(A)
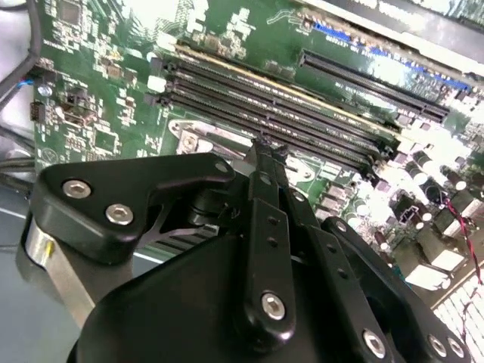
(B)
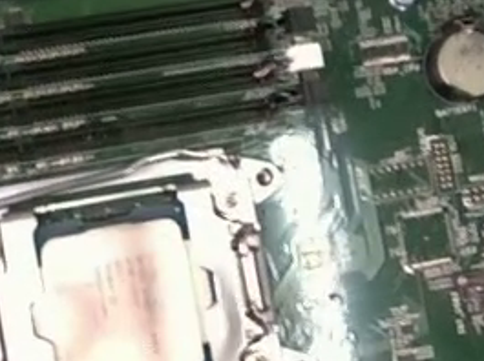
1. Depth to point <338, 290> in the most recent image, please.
Approx. 21.6 centimeters.
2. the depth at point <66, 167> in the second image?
Approx. 19.8 centimeters.
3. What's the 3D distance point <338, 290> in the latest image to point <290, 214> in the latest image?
Approx. 2.6 centimeters.
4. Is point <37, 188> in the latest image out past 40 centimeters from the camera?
Nope.
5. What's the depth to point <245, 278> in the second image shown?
Approx. 20.4 centimeters.
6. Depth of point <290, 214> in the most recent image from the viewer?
Approx. 21.5 centimeters.
